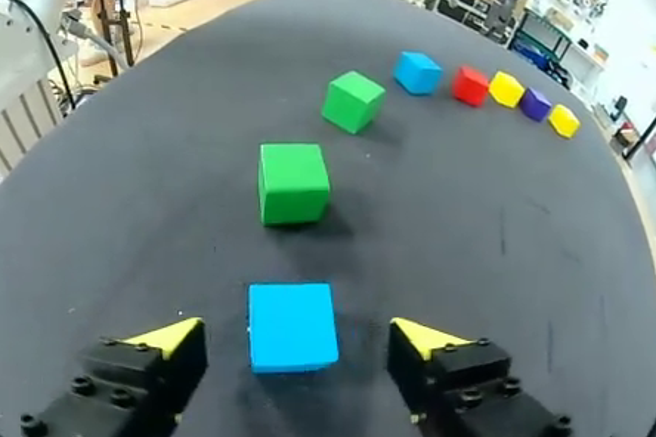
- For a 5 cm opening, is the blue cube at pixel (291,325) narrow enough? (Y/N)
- Y
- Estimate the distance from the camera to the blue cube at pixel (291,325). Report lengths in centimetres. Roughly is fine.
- Looks like 10 cm.
